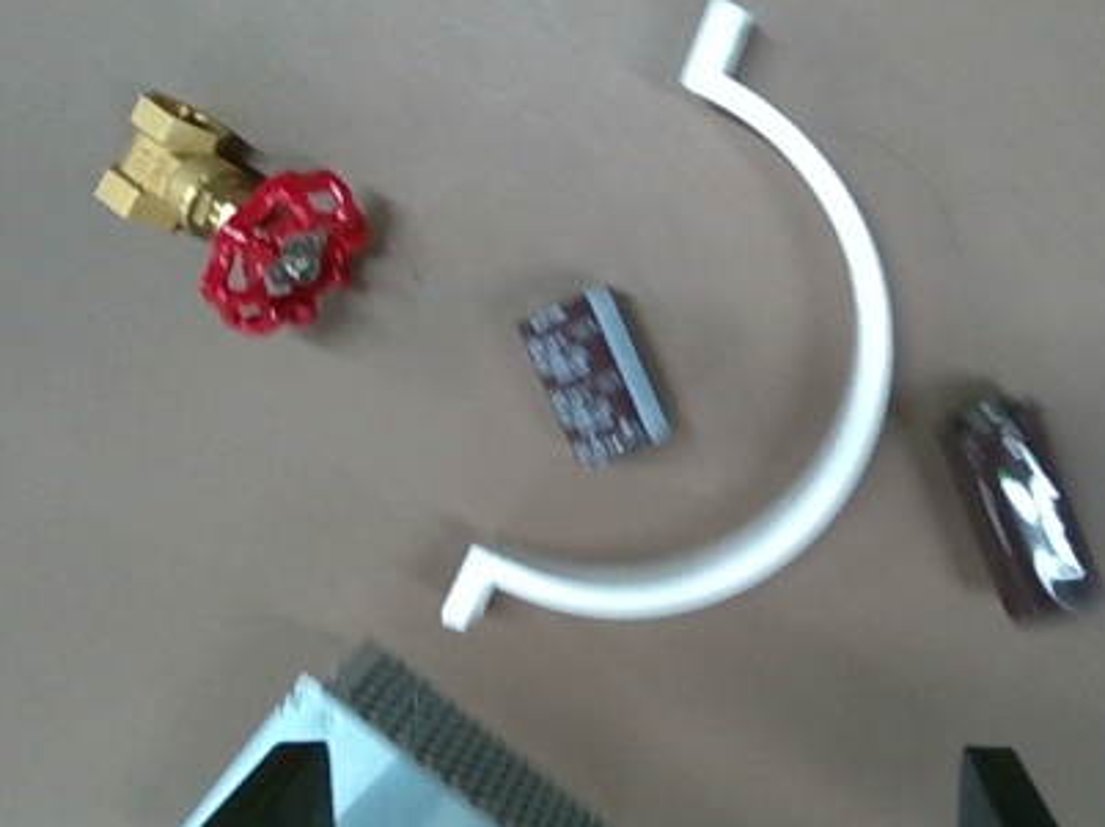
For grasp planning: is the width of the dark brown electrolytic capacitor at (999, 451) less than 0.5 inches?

no

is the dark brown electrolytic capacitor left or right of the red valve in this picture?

right

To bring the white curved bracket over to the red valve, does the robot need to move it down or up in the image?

up

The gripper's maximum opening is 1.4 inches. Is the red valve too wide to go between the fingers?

yes

